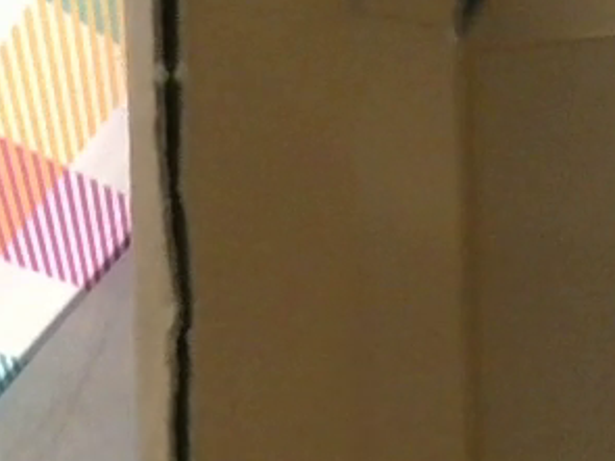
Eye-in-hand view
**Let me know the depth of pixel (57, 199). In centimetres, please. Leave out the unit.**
54.9

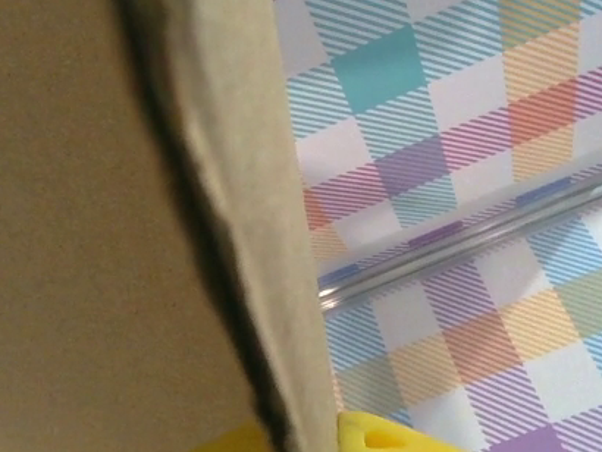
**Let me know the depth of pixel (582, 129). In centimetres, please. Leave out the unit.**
76.9

